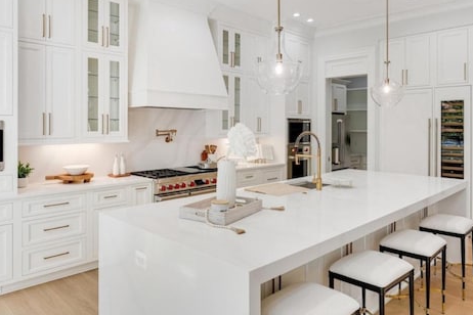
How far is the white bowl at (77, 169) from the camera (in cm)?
361.7
